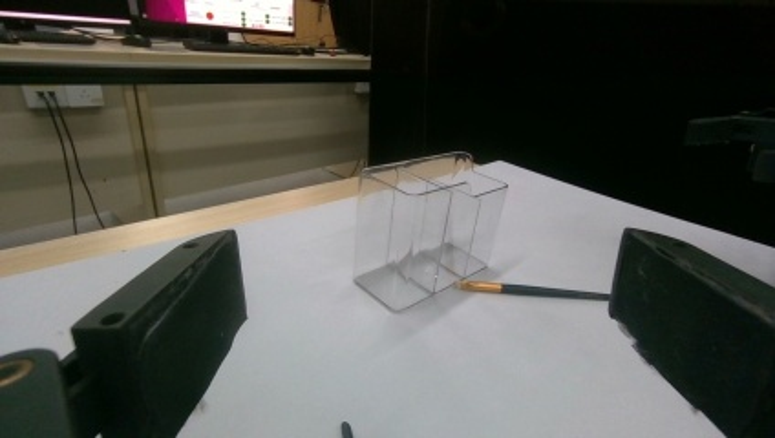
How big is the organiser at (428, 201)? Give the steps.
Real span ≈ 12.9 cm
Edge pixels: (426, 298), (434, 156)
Span in pixels = √((434 − 426)² + (298 − 156)²) = 142 px
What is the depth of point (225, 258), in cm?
7.9
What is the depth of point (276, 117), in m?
1.607
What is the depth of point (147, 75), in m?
0.965
